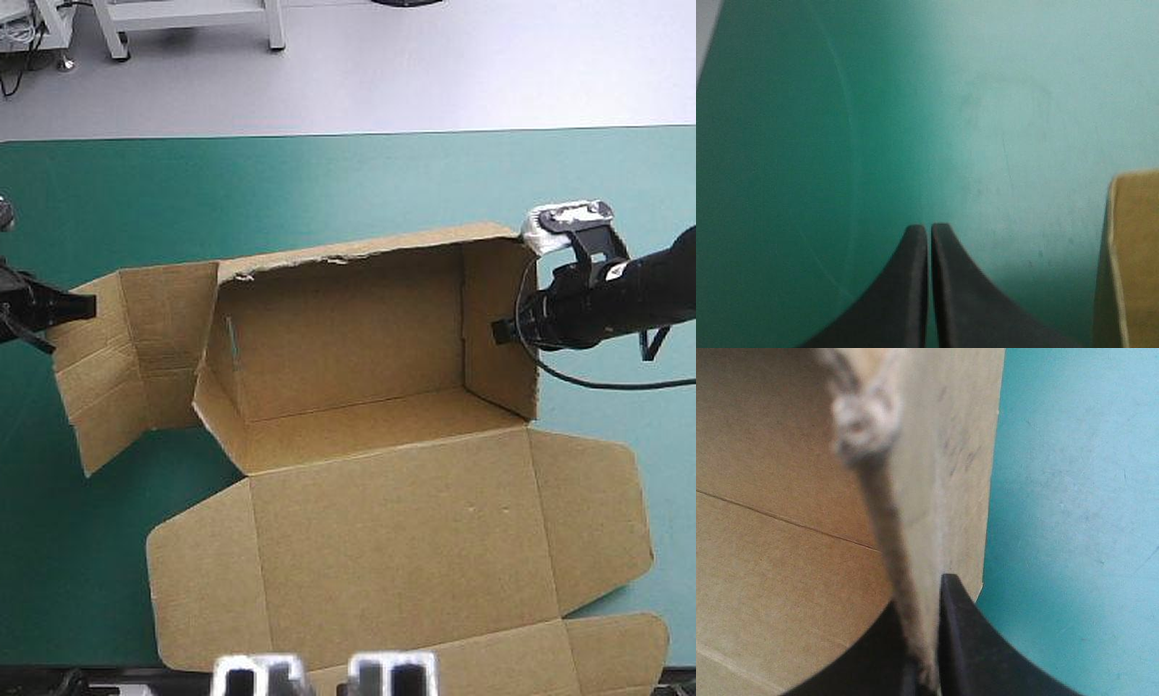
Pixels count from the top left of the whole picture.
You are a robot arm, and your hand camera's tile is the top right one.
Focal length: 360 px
closer to camera (the point at column 1087, row 166 vs the point at column 962, row 18)	the point at column 1087, row 166
estimated 3D distance, the point at column 962, row 18 to the point at column 932, row 324	33.5 cm
camera distance the point at column 800, row 47 minus the point at column 969, row 165	7.7 cm
direct distance the point at column 1156, row 84–the point at column 800, row 47	39.8 cm
